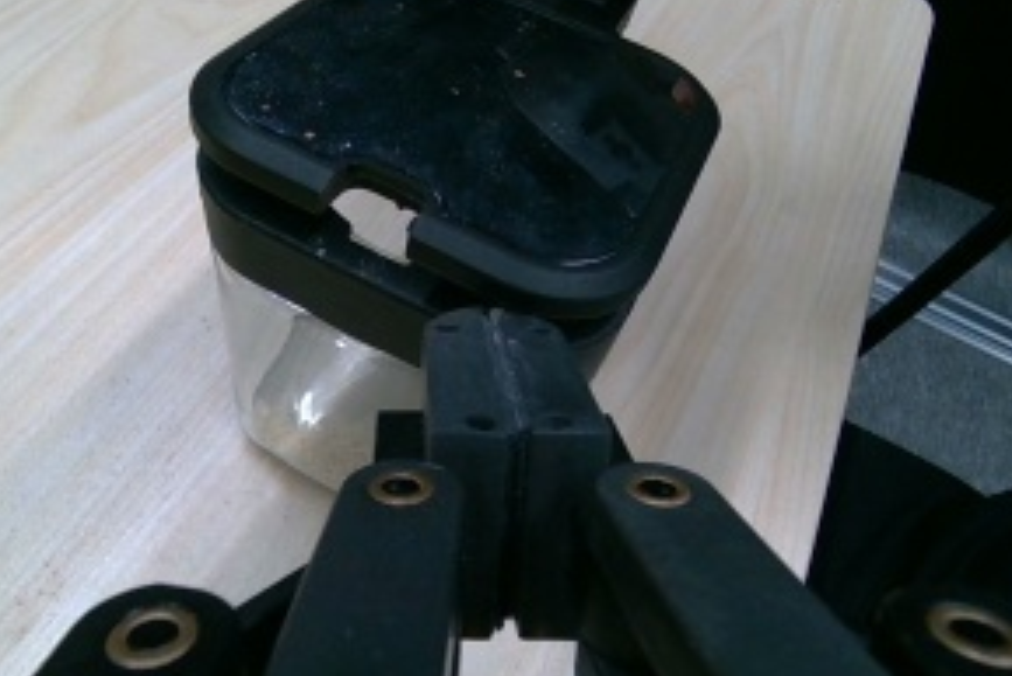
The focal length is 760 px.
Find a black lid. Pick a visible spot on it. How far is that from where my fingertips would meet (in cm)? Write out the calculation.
Where the fingertips would meet: pixel (502, 388), depth ≈ 11.2 cm
Black lid: pixel (446, 89), depth ≈ 12.5 cm
Forward = object depth - fingertip depth = 12.5 - 11.2 = 1.3 cm
Right of the fingertips ≈ -0.8 cm
Down from the fingertips ≈ -4.9 cm
Straight-line distance = √(forward² + right² + down²) = √(1.3² + (-0.8)² + (-4.9)²) = 5.1 cm
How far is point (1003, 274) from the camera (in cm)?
118.7
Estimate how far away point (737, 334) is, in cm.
22.3
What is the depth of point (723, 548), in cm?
6.6
